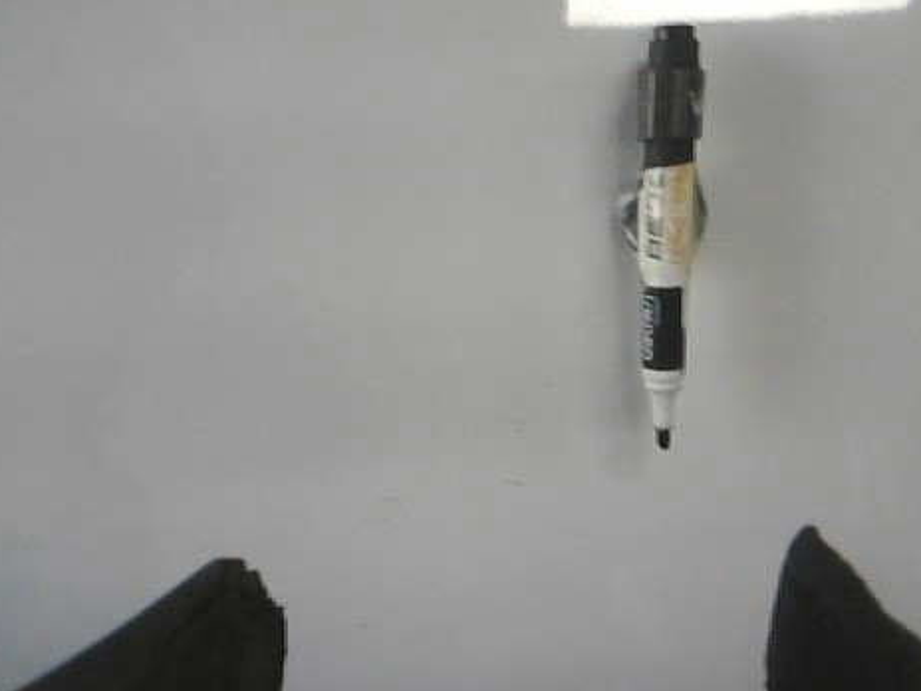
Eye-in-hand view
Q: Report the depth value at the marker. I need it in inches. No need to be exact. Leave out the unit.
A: 12
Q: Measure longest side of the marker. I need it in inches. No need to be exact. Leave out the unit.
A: 5
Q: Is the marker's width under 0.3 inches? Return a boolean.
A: false
